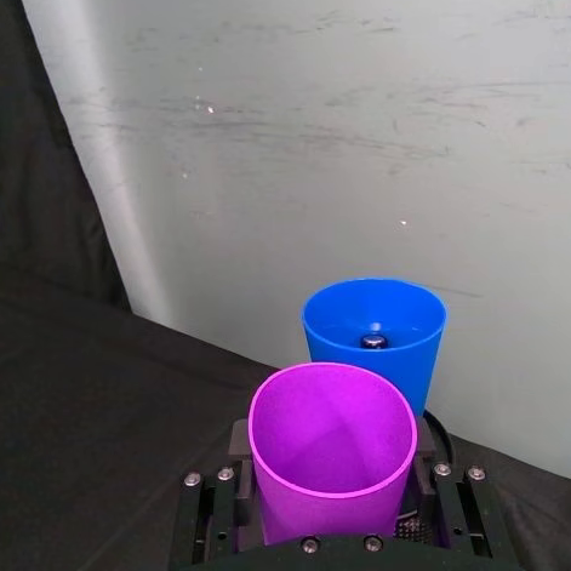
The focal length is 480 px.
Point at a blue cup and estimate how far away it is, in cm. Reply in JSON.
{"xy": [353, 315], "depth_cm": 24.6}
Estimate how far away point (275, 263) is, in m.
0.830
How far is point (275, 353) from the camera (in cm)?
95.5
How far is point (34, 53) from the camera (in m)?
0.761
